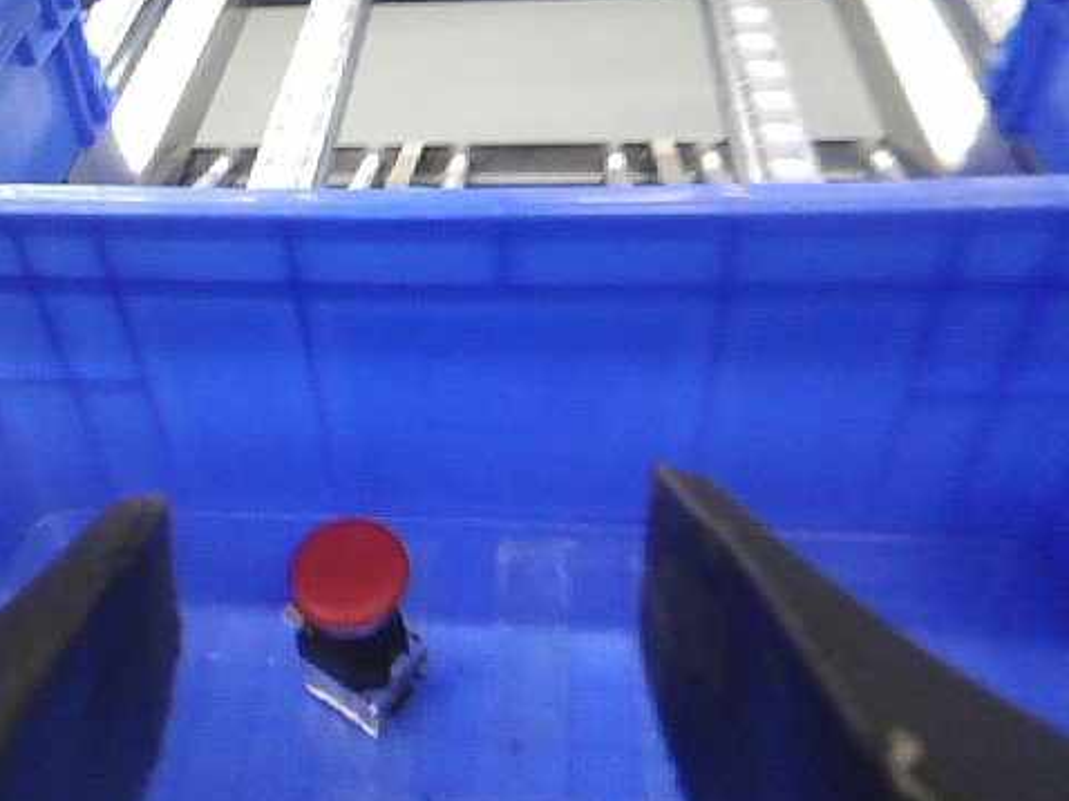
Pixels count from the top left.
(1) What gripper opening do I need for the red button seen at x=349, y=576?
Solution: 0.036 meters
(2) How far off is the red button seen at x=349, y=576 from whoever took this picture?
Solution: 0.333 meters
